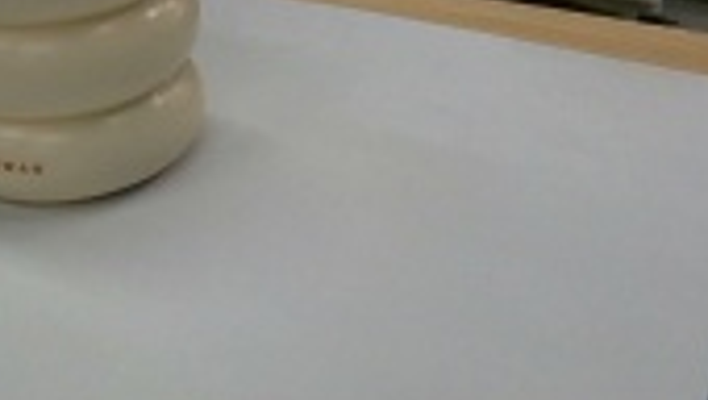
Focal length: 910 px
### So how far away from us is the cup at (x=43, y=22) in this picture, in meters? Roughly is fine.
Roughly 0.26m from the viewpoint.

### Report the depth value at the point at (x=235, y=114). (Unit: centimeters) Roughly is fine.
I'd say 36cm.

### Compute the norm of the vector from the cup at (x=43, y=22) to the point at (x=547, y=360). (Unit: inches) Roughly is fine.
7in

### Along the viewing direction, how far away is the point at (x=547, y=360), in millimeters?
Close to 250mm.

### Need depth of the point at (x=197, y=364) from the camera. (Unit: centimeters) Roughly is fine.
About 24cm.

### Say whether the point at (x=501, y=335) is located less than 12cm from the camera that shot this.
nope

